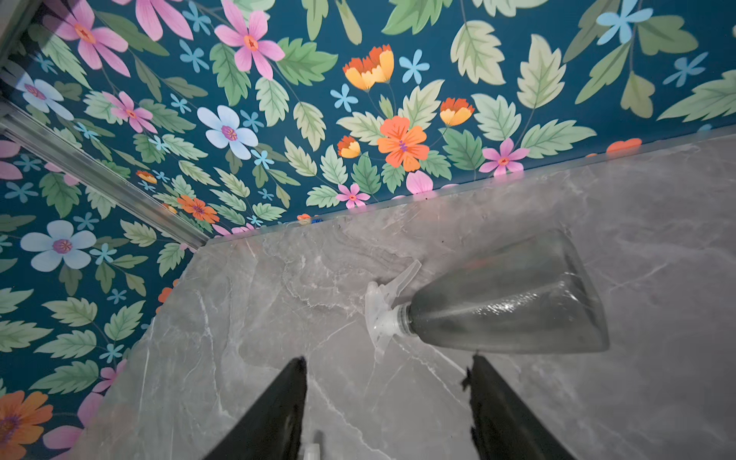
- the translucent spray nozzle at x=381, y=321 forward distance from tips along the approach axis: 158 mm.
